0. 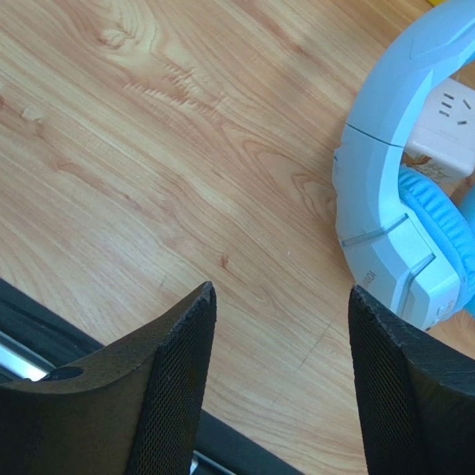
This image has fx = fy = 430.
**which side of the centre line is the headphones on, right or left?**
right

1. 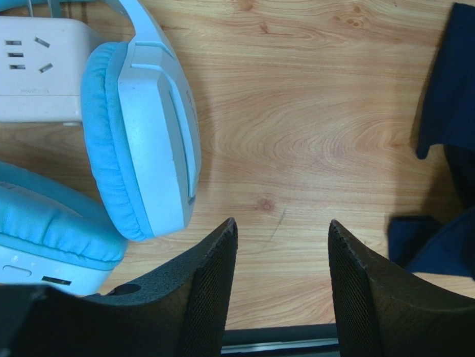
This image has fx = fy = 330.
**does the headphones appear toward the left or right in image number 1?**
left

